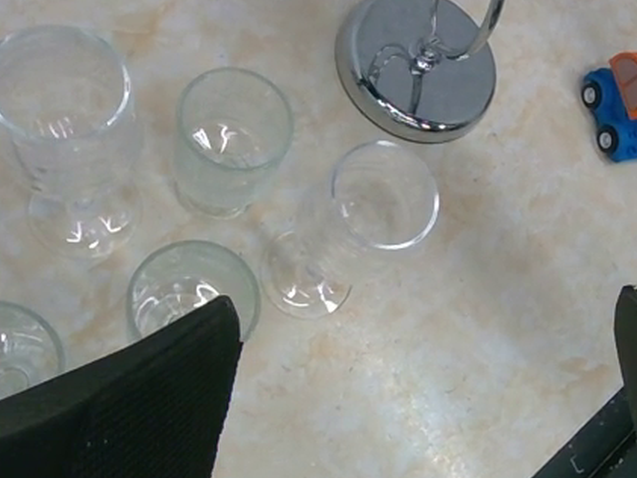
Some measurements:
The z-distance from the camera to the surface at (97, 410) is 93 millimetres.
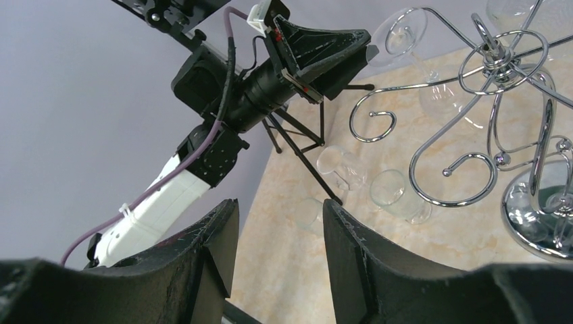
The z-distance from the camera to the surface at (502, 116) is 518 millimetres.
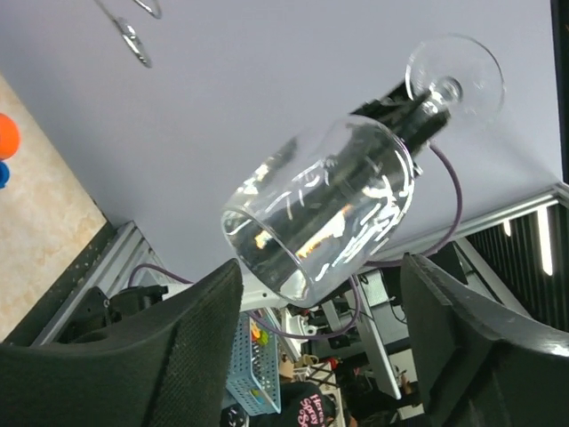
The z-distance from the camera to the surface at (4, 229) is 565 millimetres.
